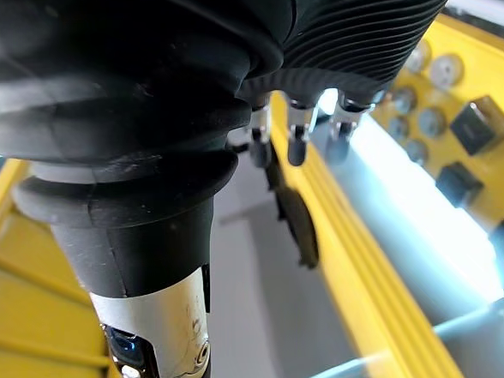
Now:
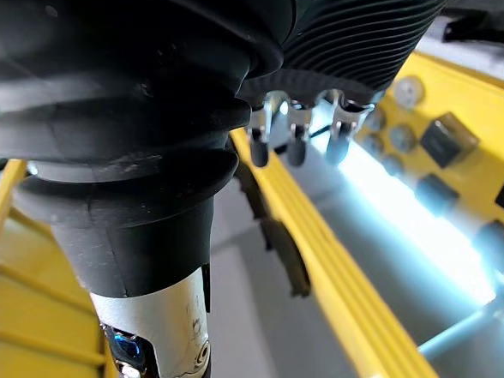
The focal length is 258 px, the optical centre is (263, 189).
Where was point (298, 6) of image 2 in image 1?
on the gripper
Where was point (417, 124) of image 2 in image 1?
[450, 107]
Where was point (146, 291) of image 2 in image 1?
on the gripper
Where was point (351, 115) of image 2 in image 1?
on the gripper
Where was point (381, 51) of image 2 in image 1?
on the gripper
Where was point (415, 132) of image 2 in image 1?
[446, 115]
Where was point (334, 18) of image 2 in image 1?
on the gripper
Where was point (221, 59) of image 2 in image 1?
on the gripper
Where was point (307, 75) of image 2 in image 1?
on the gripper
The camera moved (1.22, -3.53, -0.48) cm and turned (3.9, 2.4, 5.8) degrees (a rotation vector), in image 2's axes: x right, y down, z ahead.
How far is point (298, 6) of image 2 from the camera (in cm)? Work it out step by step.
Match in image 1: it moves with the camera, so can't triangulate
Depth ≈ 6.5 cm
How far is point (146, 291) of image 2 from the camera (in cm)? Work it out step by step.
Match in image 1: it moves with the camera, so can't triangulate
Depth ≈ 8.3 cm
